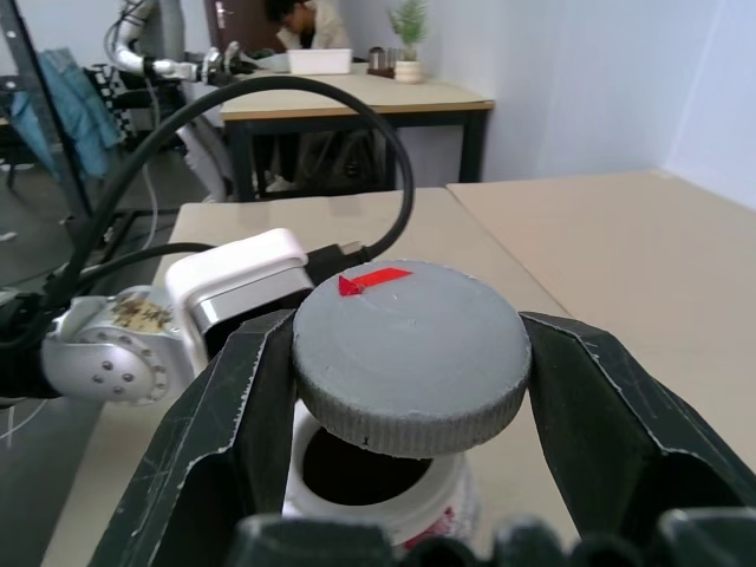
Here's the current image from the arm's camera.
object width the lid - 4.4cm
